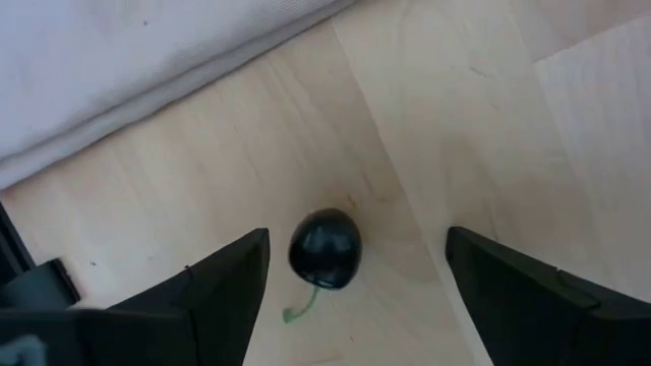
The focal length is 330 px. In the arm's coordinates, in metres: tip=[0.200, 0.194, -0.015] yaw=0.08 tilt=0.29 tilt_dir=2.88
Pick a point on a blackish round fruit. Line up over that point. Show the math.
Blackish round fruit: at (326, 248)
Going straight down, the gripper lands at: (359, 240)
Error right in the picture ≈ -0.008 m
Error up in the picture ≈ 0.003 m
Picture right, in the arm's axes = (cos(yaw), sin(yaw)) = (cos(0.08), sin(0.08)) = (0.997, 0.080)
Picture up, in the arm's axes = (-sin(yaw), cos(yaw)) = (-0.080, 0.997)
Move = error right × picture right + error up × picture up = -0.008 × (0.997, 0.080) + 0.003 × (-0.080, 0.997) = (-0.008, 0.002) m
New position = tip + move = (0.200, 0.194) + (-0.008, 0.002) = (0.192, 0.196) m
Distance to move = √((-0.008)² + 0.002²) = 0.008 m
Lined up already (within 0.02 m)? 0.008 < 0.02, so yes
